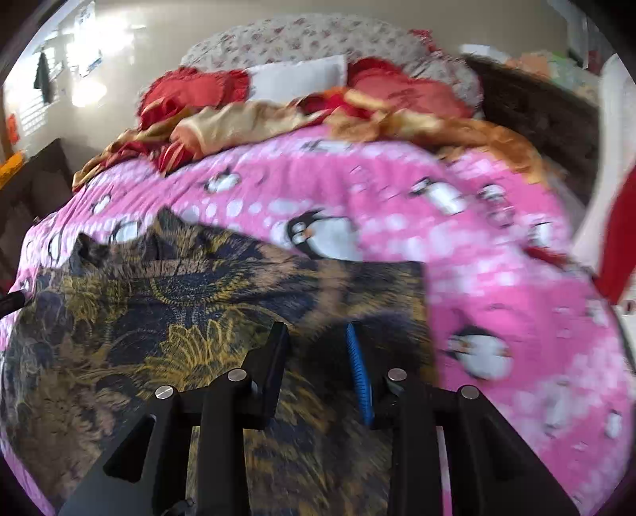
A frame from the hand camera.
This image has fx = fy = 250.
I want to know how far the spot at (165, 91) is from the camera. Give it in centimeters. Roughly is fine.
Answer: 52 cm
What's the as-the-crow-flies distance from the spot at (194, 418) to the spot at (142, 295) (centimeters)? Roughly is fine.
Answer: 12 cm
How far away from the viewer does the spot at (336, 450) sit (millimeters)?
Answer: 84 mm
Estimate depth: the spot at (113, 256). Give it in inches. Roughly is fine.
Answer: 6 in
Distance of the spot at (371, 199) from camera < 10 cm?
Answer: no
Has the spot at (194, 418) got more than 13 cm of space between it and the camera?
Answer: no
